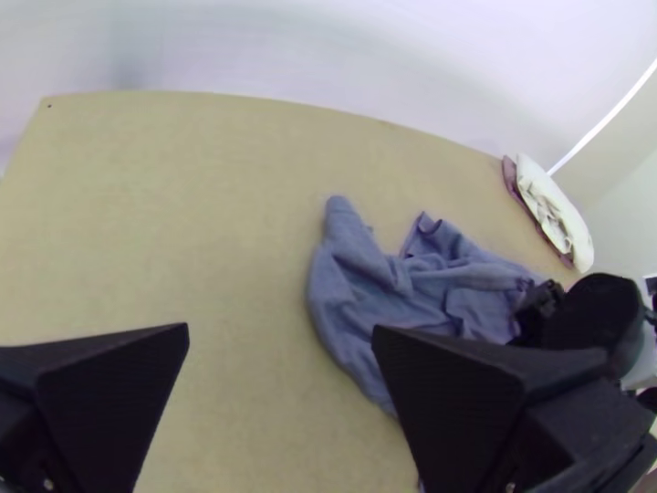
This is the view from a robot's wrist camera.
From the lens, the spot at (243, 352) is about 27.1cm away.
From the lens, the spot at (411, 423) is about 8.1cm away.
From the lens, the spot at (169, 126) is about 35.4cm away.
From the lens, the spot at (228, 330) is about 27.5cm away.
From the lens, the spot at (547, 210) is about 59.9cm away.
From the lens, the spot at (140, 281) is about 25.9cm away.
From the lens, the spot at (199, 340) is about 25.9cm away.
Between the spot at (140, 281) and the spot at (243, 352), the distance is 12.0cm.
